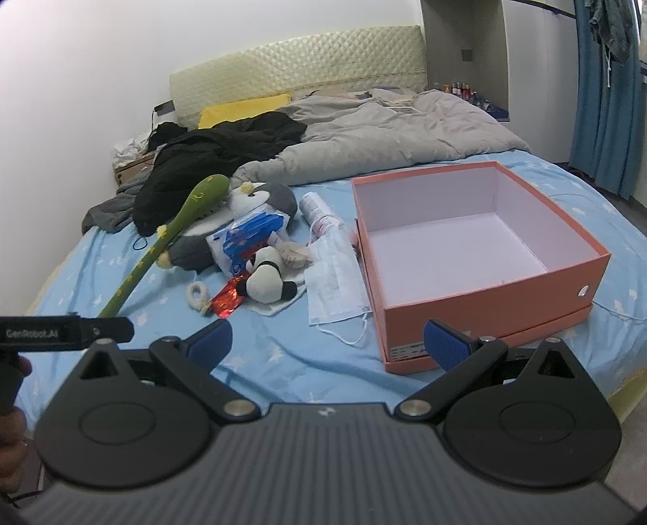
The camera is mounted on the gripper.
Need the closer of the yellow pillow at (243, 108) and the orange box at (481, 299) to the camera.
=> orange box
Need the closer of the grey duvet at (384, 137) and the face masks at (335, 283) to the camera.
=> face masks
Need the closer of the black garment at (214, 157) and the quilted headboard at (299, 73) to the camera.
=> black garment
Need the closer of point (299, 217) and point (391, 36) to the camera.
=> point (299, 217)
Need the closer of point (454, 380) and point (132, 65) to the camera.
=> point (454, 380)
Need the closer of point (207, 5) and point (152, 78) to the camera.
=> point (207, 5)
